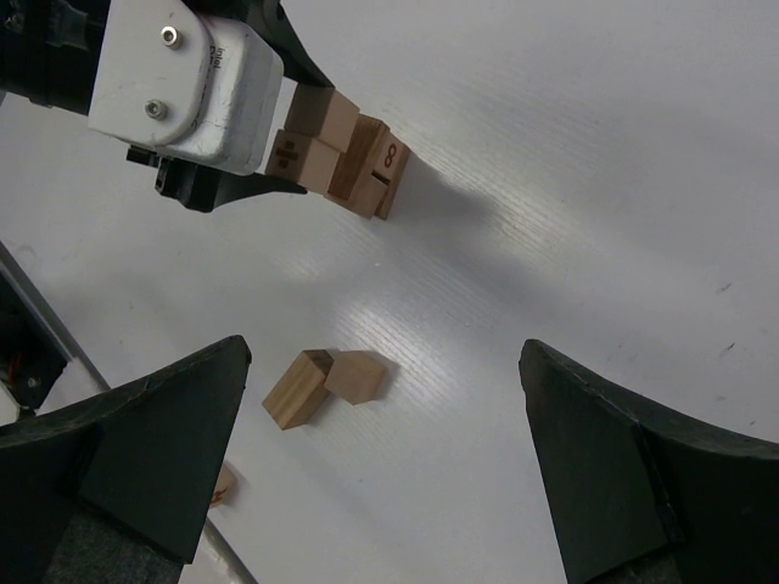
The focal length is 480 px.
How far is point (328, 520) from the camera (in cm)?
38.1
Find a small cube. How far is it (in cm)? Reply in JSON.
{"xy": [323, 114], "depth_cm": 27.6}
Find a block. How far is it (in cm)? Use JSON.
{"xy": [298, 394], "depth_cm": 36.7}
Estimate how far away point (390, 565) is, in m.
0.356
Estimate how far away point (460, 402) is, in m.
0.345
